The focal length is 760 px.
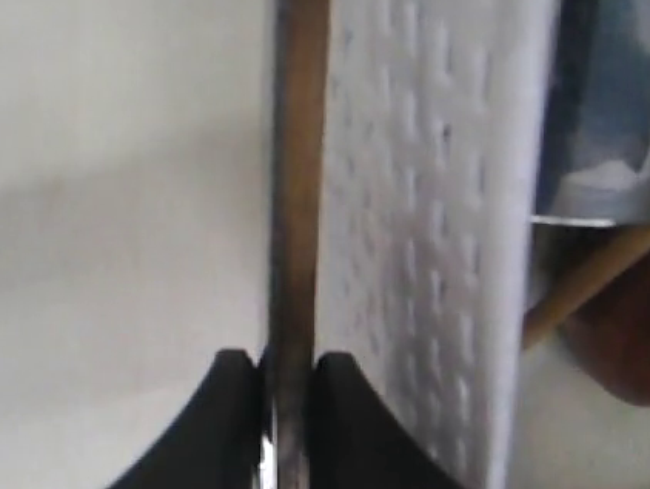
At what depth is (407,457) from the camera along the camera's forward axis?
0.286ft

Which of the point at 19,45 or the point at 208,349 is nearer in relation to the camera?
the point at 19,45

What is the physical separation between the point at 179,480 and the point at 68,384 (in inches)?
4.13

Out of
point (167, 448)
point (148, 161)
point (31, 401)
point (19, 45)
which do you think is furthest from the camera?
point (31, 401)

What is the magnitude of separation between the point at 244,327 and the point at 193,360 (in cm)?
1.5

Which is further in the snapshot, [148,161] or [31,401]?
[31,401]

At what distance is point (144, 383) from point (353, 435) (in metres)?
0.101

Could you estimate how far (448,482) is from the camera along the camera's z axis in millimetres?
82

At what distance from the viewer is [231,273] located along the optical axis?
0.562 feet

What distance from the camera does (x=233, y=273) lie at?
172 mm

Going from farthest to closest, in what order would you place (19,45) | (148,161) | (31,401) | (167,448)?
(31,401), (148,161), (19,45), (167,448)

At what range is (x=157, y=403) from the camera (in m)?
0.186

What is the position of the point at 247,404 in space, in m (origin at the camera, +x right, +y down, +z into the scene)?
(-0.010, 0.021, 0.098)

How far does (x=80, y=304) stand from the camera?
0.531ft

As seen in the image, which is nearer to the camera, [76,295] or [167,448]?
[167,448]

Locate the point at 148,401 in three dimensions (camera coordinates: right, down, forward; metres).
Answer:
(-0.043, 0.038, 0.184)

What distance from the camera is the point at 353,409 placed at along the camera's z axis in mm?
98

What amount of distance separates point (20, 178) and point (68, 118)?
1.5cm

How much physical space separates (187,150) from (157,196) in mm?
12

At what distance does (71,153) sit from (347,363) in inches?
2.73

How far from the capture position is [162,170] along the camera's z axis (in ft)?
0.496

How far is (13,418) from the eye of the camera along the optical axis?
173 millimetres

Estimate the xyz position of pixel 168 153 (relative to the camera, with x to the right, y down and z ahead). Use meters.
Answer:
(-0.031, -0.018, 0.150)
